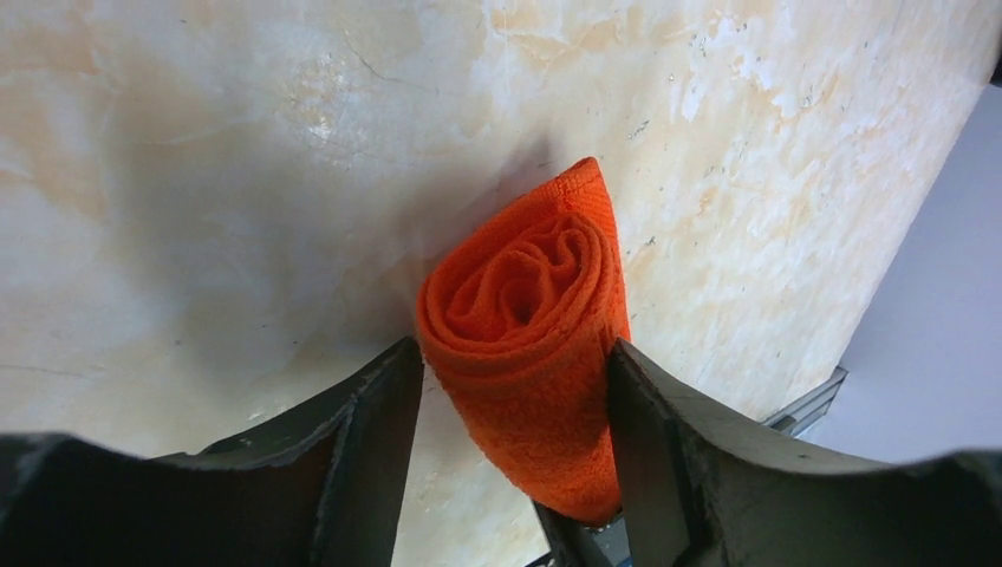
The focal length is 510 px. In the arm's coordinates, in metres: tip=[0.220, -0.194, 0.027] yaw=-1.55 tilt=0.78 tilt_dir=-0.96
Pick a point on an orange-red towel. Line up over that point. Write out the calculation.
Orange-red towel: at (524, 319)
Spot straight below the gripper: (509, 349)
Error right in the picture ≈ -0.005 m (as if seen from straight overhead; perspective puts the point's pixel right of the landing spot)
Error up in the picture ≈ 0.017 m
Picture right, in the arm's axes = (cos(yaw), sin(yaw)) = (cos(-1.55), sin(-1.55)) = (0.021, -1.000)
Picture up, in the arm's axes = (-sin(yaw), cos(yaw)) = (1.000, 0.021)
Move = error right × picture right + error up × picture up = -0.005 × (0.021, -1.000) + 0.017 × (1.000, 0.021) = (0.017, 0.005) m
New position = tip + move = (0.220, -0.194) + (0.017, 0.005) = (0.237, -0.189) m
Length of the move = √(0.017² + 0.005²) = 0.018 m
Lined up before the move (within 0.02 m)? 0.018 < 0.02, so yes
